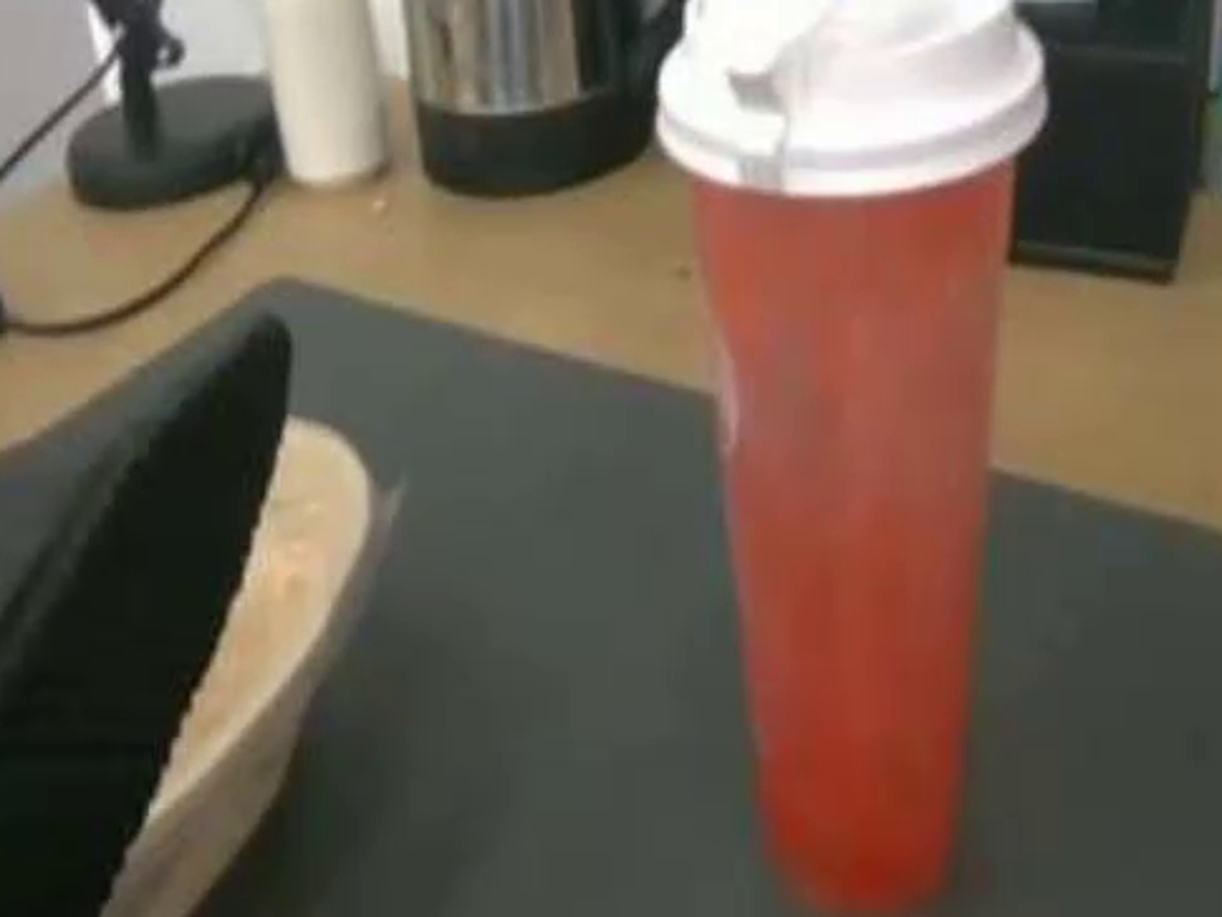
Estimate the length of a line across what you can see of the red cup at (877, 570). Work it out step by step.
True size ≈ 16.7 cm
Edges: (853, 198), (900, 911)
Size in the image = sqrt((900 - 853)^2 + (911 - 198)^2) = 715 px
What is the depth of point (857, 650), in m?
0.300
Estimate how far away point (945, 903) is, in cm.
34.1
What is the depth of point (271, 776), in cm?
34.4
